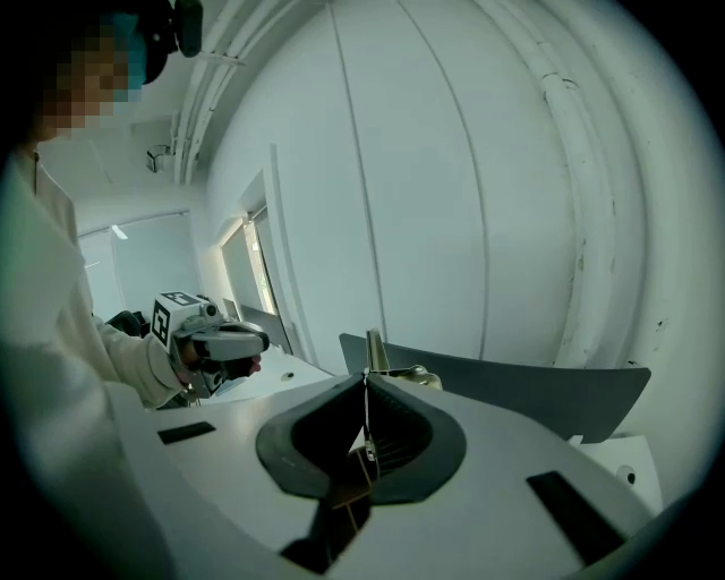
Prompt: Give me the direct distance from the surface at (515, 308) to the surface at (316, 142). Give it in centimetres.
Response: Around 82.2 centimetres, point to point.

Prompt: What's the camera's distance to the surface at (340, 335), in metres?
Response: Around 0.519 metres.

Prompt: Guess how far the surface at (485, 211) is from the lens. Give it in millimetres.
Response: The camera is 318 millimetres from the surface at (485, 211).

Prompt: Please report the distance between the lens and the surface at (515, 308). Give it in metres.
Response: I'd say 0.329 metres.

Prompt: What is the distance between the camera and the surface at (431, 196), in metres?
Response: 0.376 metres, roughly.

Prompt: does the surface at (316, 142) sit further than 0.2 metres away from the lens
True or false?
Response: True.

